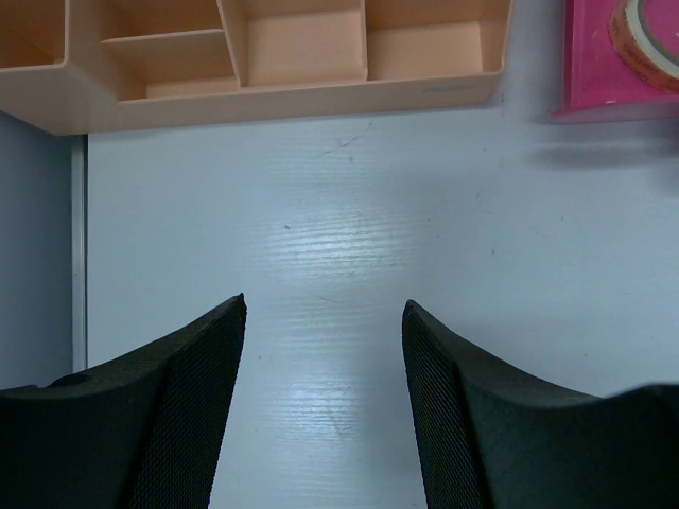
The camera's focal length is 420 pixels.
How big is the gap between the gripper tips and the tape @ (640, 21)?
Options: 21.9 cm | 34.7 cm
21.9 cm

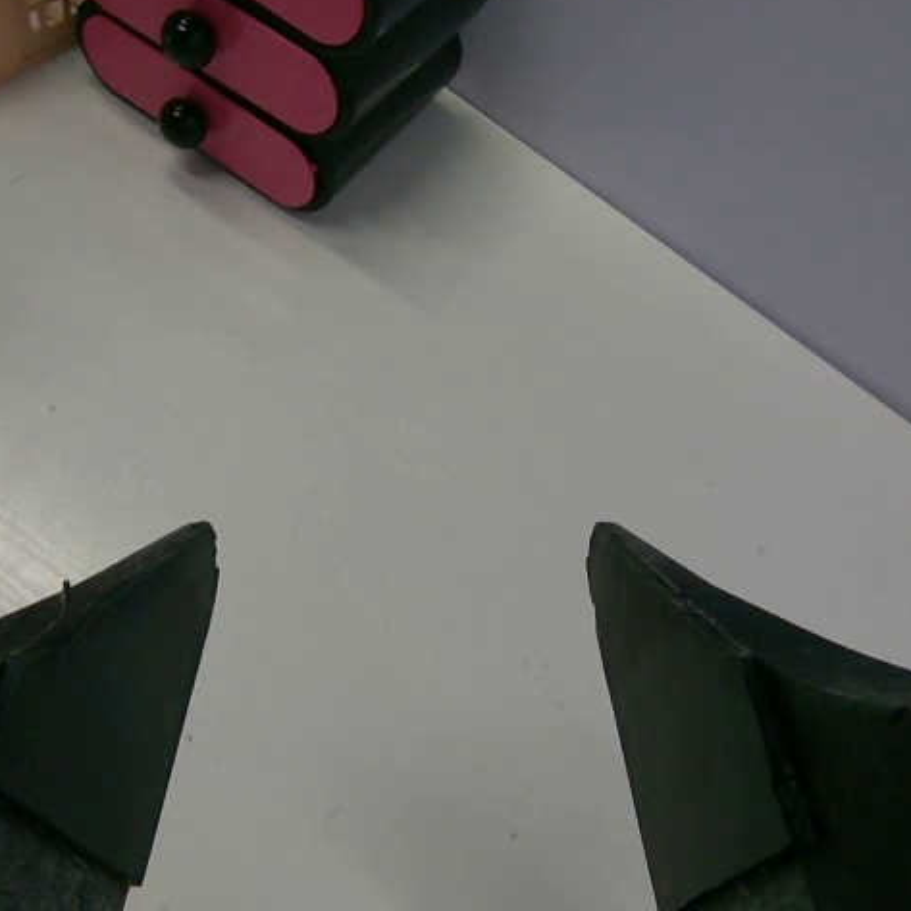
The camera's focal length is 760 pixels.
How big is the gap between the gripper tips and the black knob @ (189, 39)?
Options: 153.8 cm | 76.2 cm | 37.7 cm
37.7 cm

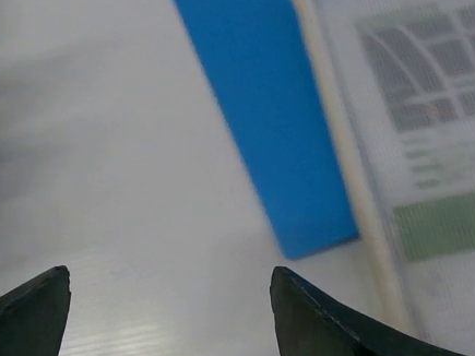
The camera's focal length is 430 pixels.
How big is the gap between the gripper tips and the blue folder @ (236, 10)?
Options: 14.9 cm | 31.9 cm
31.9 cm

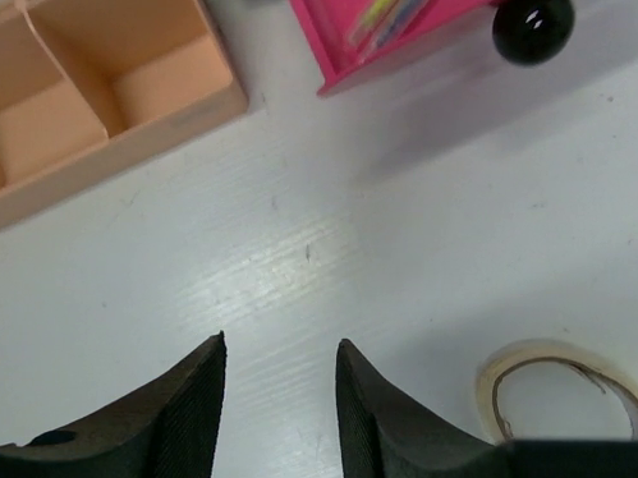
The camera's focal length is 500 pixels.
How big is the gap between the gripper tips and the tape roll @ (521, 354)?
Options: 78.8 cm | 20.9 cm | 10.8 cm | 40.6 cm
20.9 cm

